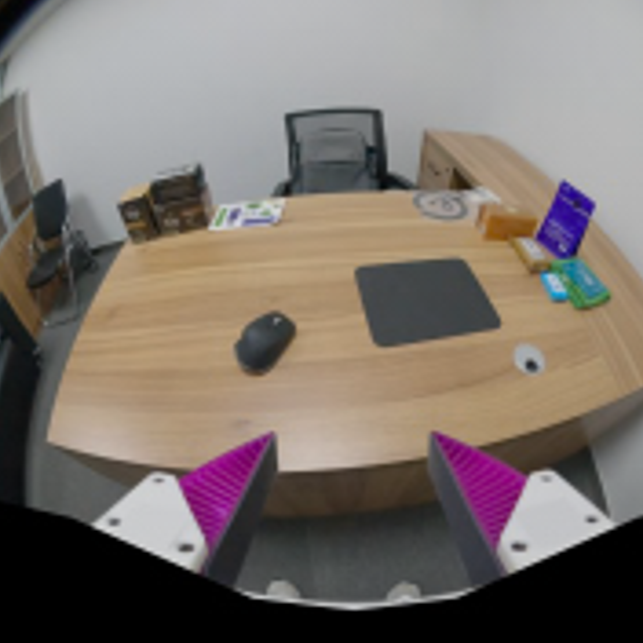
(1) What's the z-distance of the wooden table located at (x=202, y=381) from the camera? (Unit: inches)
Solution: 19.8 inches, roughly.
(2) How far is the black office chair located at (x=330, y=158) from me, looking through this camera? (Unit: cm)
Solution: Looks like 116.4 centimetres.
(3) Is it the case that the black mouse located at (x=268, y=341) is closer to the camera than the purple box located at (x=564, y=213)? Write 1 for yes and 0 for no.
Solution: 1
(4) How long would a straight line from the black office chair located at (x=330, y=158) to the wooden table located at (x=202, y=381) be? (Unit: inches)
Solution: Estimated: 40.3 inches.
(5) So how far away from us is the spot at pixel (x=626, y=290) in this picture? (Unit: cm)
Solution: Roughly 58.4 centimetres from the viewpoint.
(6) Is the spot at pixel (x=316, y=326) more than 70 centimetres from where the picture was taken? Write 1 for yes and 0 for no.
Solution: 0
